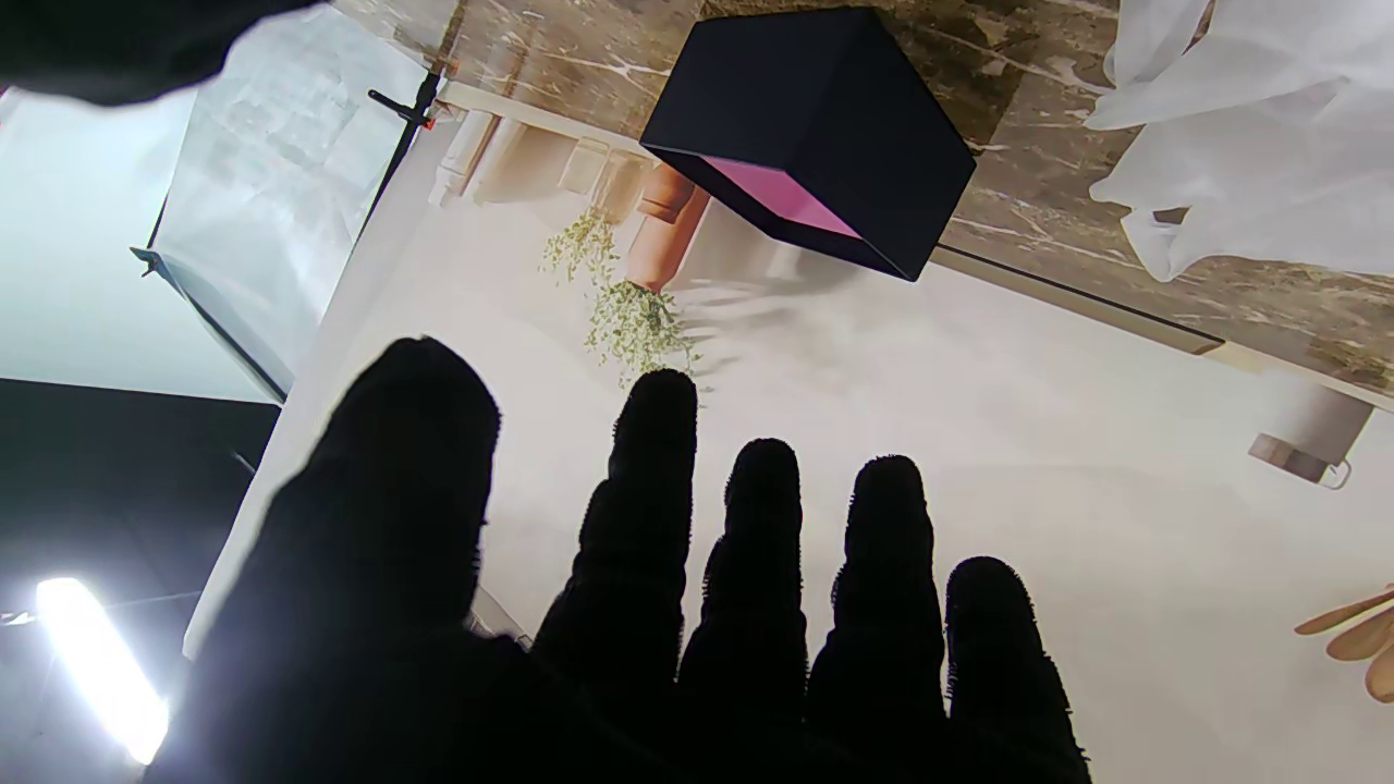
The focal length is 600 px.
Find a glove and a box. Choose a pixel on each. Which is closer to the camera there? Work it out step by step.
Glove: at (1252, 163), depth ~ 19.5 cm
Box: at (812, 141), depth ~ 25.5 cm
Compare the depths: 19.5 < 25.5
Closer: glove
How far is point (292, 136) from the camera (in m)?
1.87
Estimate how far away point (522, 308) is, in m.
0.87
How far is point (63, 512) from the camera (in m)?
2.18
